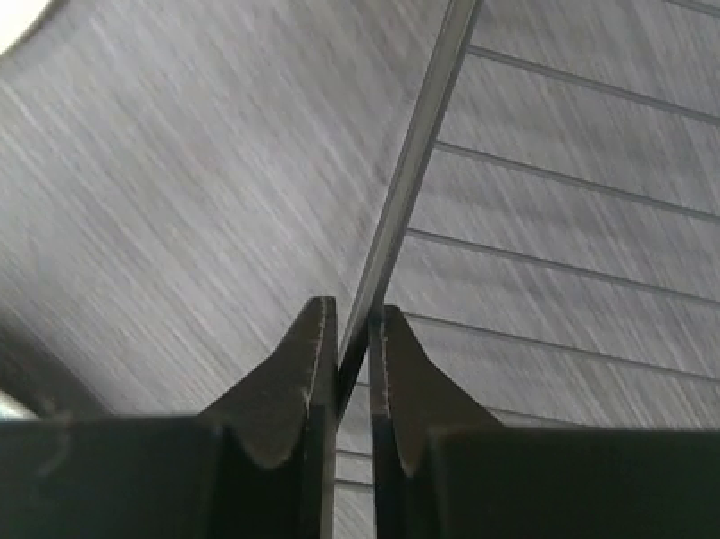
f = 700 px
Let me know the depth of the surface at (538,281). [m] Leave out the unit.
0.262
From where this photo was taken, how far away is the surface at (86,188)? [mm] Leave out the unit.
236
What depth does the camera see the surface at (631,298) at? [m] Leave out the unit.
0.268
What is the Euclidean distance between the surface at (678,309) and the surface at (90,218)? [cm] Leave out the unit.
22.1
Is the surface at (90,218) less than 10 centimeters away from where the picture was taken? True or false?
false
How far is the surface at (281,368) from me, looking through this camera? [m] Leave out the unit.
0.101
